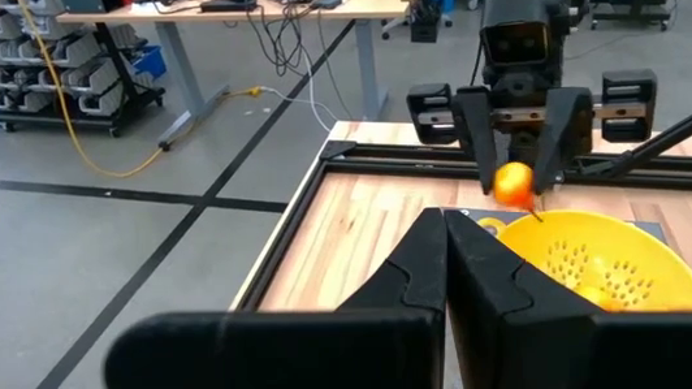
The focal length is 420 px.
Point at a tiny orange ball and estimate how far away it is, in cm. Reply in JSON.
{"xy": [513, 176], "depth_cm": 27.1}
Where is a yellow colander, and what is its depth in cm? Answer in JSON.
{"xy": [585, 247], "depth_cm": 36.0}
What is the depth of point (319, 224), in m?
0.684
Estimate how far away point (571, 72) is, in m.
2.934
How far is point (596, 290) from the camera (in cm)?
33.3
